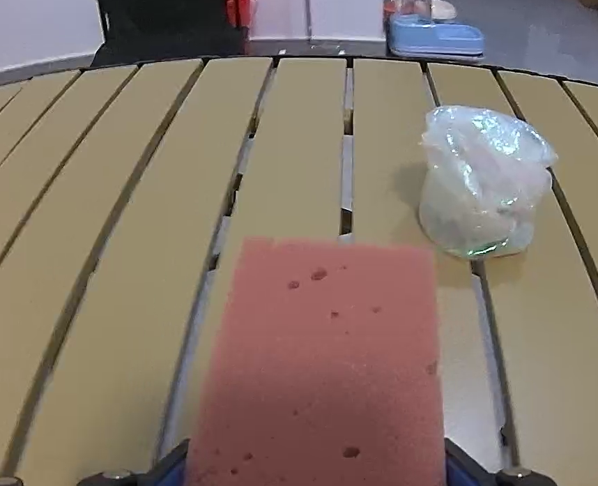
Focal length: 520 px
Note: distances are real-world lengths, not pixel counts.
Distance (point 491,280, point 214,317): 0.118 m
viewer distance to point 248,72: 0.391 m
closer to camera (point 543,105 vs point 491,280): point 491,280
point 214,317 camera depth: 0.205 m
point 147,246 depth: 0.240 m
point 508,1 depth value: 2.498 m
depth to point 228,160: 0.293 m
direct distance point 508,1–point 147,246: 2.901 m
